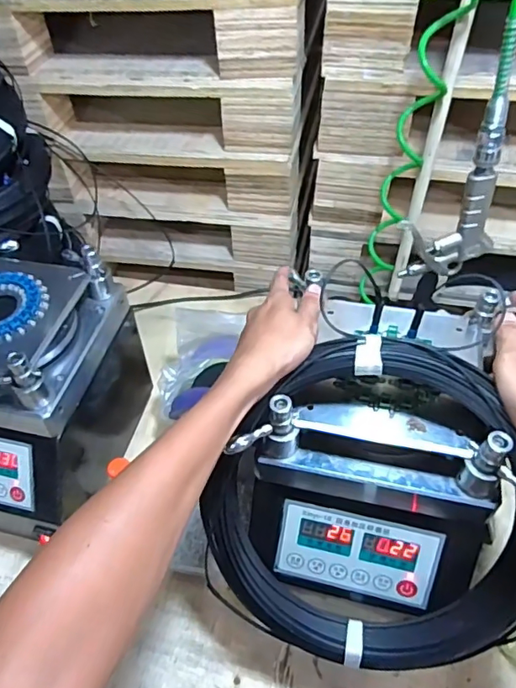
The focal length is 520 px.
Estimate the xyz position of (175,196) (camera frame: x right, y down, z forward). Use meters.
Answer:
(-0.176, -0.305, 1.104)

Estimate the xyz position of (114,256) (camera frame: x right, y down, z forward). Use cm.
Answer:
(-33.5, -19.9, 120.3)

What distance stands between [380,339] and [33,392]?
347 mm

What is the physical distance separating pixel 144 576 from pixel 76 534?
1.98 inches

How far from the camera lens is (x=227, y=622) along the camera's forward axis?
1.934 ft

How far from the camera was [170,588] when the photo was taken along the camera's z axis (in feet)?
2.039

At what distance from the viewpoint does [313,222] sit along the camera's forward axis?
3.255 ft

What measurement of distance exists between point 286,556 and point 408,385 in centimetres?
21.4

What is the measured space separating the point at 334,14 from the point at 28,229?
579 millimetres

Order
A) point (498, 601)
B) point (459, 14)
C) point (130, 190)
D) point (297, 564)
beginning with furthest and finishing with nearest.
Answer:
point (130, 190) → point (459, 14) → point (297, 564) → point (498, 601)

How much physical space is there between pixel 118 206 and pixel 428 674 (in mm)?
973

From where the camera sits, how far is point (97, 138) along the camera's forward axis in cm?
99.7

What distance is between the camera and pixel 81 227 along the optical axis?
1.108 metres

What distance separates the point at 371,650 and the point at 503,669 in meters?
0.202

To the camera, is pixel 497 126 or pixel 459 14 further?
pixel 459 14

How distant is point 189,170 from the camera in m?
1.089

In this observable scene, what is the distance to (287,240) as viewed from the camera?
3.580 feet

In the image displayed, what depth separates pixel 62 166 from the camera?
1016 millimetres

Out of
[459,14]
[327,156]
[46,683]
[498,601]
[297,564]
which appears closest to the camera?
[46,683]

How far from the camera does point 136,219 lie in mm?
1126

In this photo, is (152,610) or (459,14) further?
(459,14)

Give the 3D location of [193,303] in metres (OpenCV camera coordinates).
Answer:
(-0.122, -0.072, 0.966)

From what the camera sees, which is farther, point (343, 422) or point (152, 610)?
point (152, 610)
